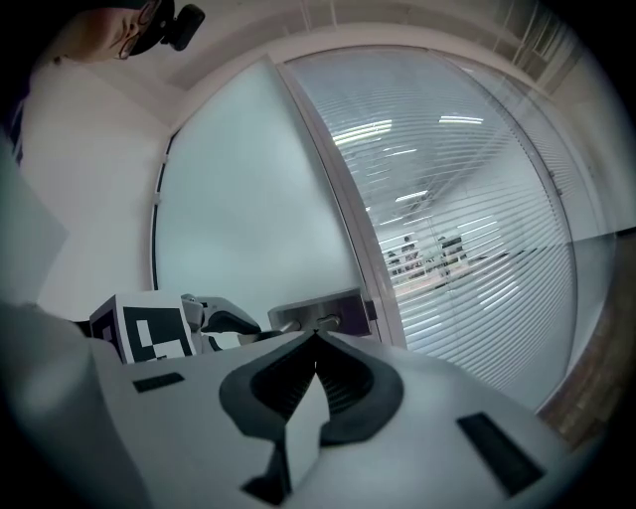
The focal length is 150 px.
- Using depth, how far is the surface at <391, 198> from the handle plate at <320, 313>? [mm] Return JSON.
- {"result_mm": 316}
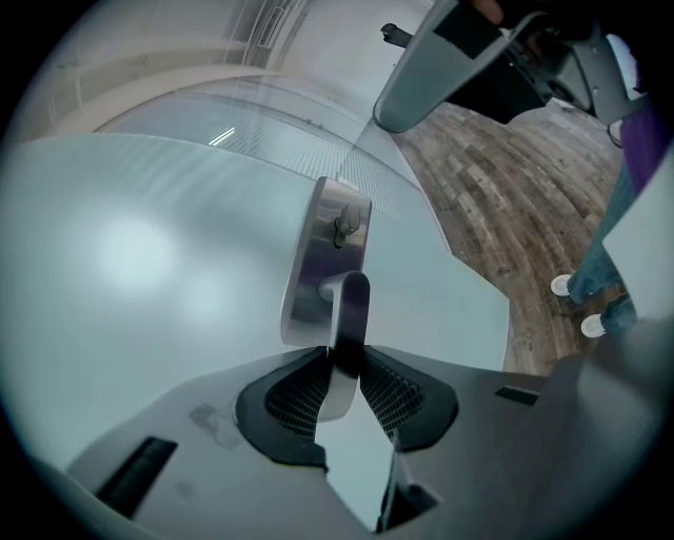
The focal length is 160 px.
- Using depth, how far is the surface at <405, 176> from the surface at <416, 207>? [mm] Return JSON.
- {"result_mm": 491}
